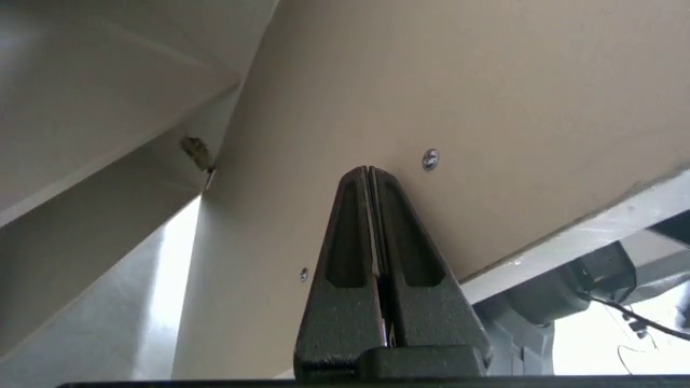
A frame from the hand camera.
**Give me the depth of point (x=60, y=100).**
About 33.1 centimetres.

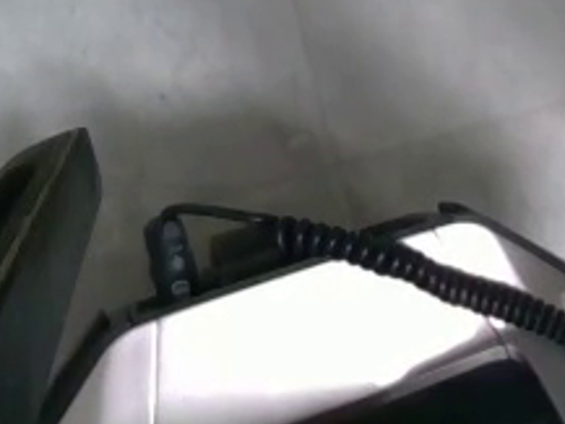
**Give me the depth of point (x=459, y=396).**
About 54.3 centimetres.

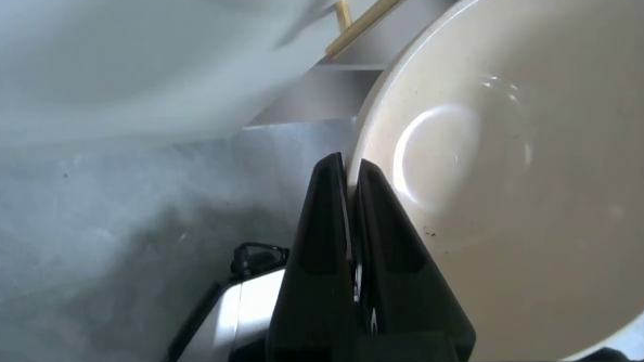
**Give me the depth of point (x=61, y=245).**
About 64.2 centimetres.

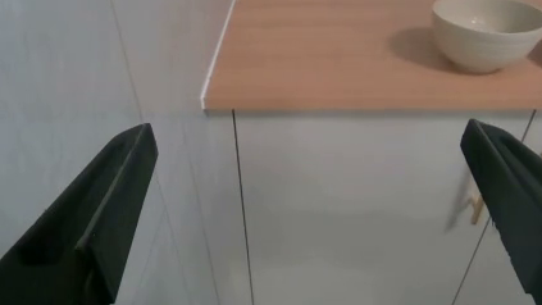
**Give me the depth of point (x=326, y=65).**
About 56.9 centimetres.

